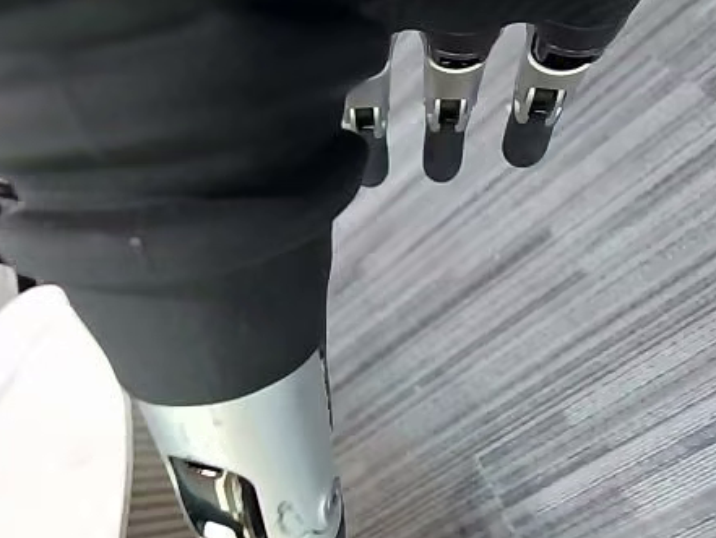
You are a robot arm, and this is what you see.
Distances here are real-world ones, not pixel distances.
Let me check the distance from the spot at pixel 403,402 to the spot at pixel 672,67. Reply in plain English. Straight-line distance, the spot at pixel 403,402 to the spot at pixel 672,67: 23in.
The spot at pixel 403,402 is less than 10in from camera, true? no
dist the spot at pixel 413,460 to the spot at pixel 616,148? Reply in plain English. The 3D distance between the spot at pixel 413,460 and the spot at pixel 616,148 comes to 20in.
